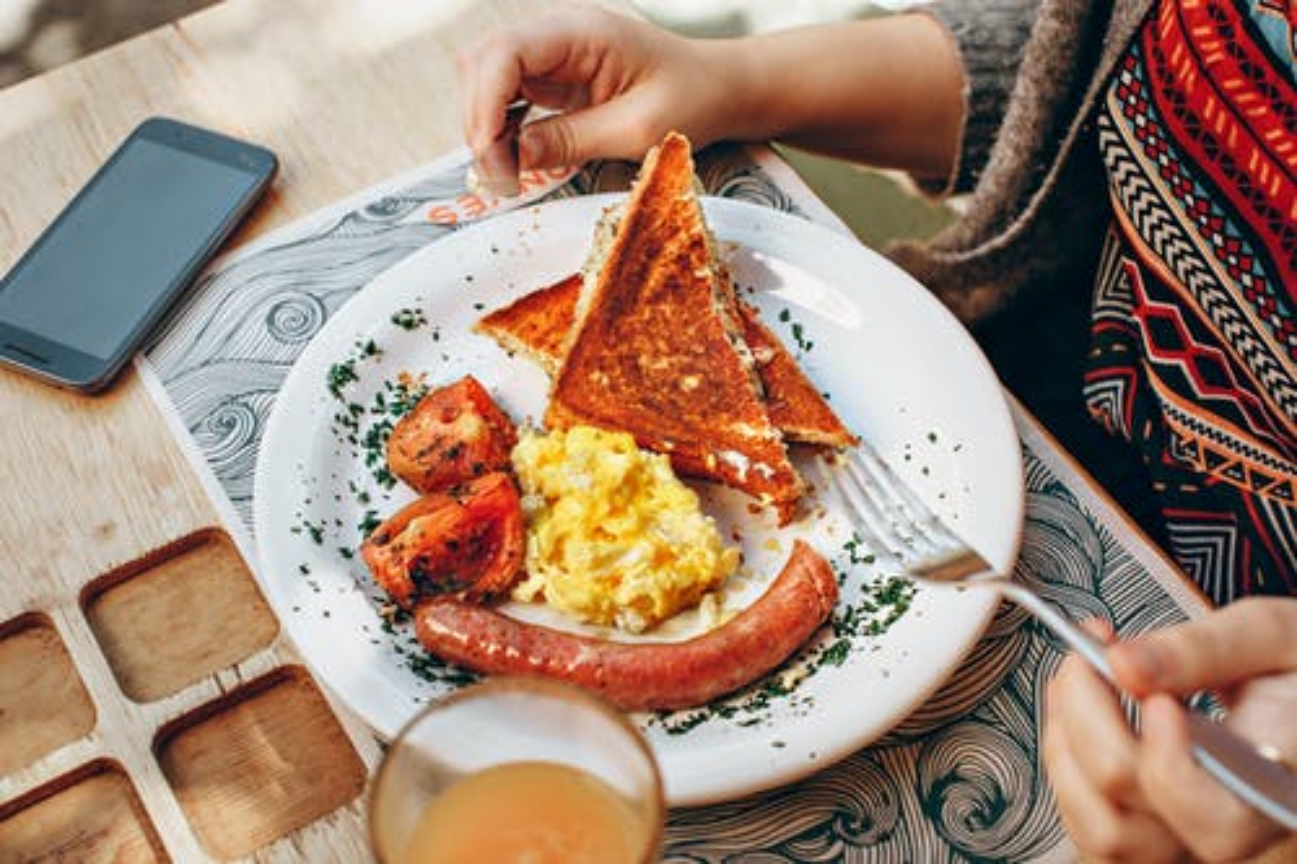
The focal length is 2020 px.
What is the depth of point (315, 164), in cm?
83.3
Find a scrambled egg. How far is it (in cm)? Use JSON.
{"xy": [613, 530], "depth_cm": 69.6}
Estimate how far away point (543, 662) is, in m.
0.646
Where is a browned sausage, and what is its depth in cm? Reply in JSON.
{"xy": [644, 660], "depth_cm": 64.5}
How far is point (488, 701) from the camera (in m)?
0.548
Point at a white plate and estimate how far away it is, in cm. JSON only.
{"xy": [841, 356], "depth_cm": 75.7}
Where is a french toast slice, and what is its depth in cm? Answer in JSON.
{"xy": [670, 346], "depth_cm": 75.5}
